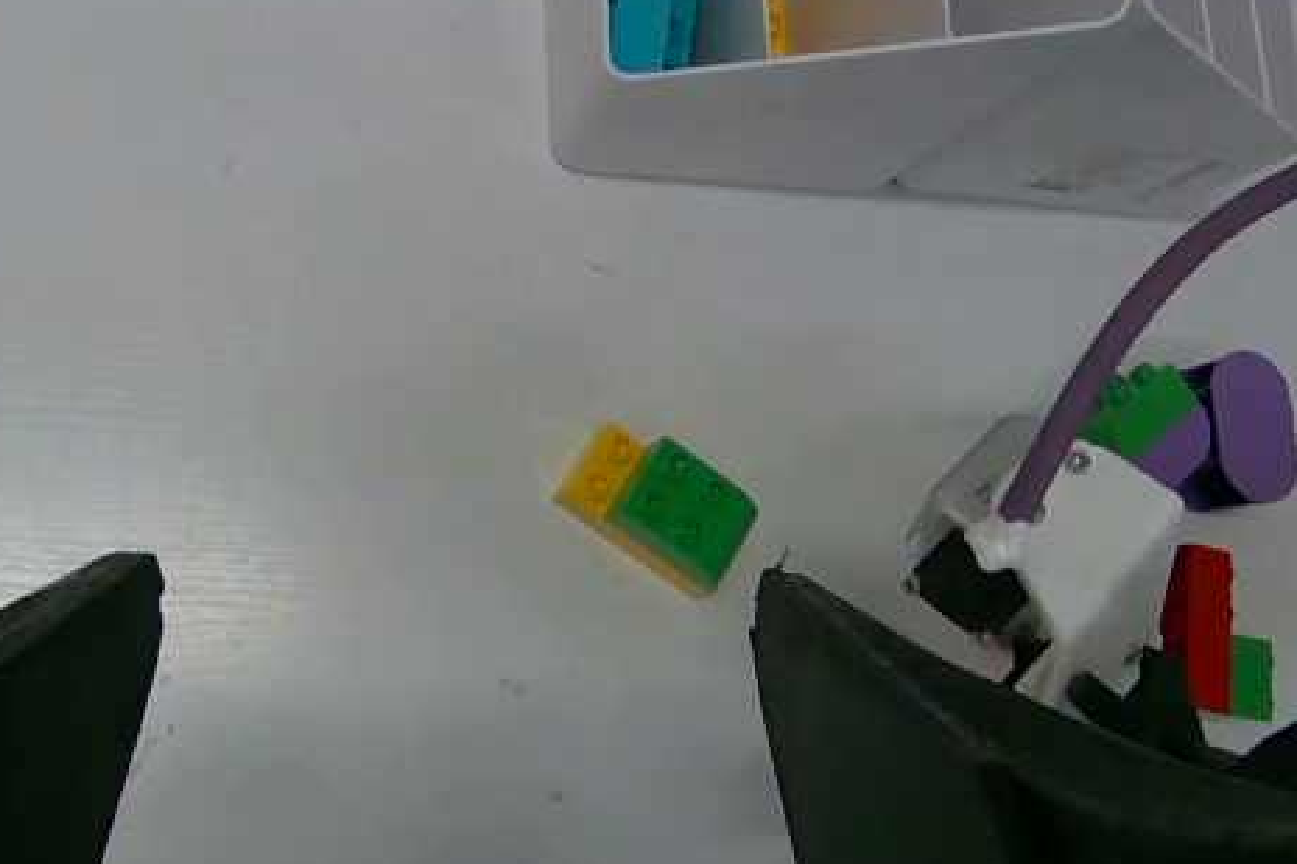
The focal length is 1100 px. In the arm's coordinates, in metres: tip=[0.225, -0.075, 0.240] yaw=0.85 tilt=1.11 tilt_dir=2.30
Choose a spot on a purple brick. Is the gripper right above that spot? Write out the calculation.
Purple brick: at (1256, 462)
Where the gripper would land: (317, 659)
Offset right in the image ≈ 0.366 m
Offset up in the image ≈ 0.083 m
Image right, in the arm's axes = (cos(yaw), sin(yaw)) = (cos(0.85), sin(0.85)) = (0.660, 0.751)
Image up, in the arm's axes = (-sin(yaw), cos(yaw)) = (-0.751, 0.660)
Move = offset right · image right + offset up · image up = 0.366 · (0.660, 0.751) + 0.083 · (-0.751, 0.660) = (0.179, 0.330) m
New position = tip + move = (0.225, -0.075) + (0.179, 0.330) = (0.404, 0.255) m
Distance to move = √(0.179² + 0.330²) = 0.375 m
Lined up (within 0.02 m)? 0.375 ≥ 0.02, so no
